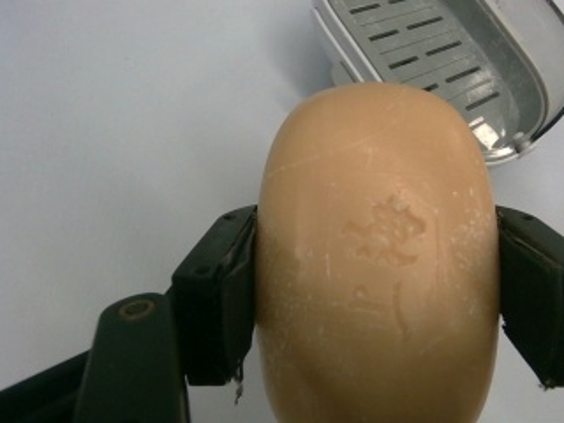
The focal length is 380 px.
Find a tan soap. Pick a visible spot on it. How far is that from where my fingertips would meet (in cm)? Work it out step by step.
Where the fingertips would meet: pixel (371, 233), depth ~ 11.2 cm
Tan soap: pixel (376, 235), depth ~ 7.5 cm
Forward = object depth - fingertip depth = 7.5 - 11.2 = -3.7 cm
Right of the fingertips ~ -0.2 cm
Down from the fingertips ~ -0.2 cm
Total distance = sqrt(forward**2 + right**2 + down**2) = sqrt((-3.7)**2 + (-0.2)**2 + (-0.2)**2) = 3.7 cm
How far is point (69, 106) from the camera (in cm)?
19.2
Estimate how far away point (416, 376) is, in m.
0.073
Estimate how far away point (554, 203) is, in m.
0.208
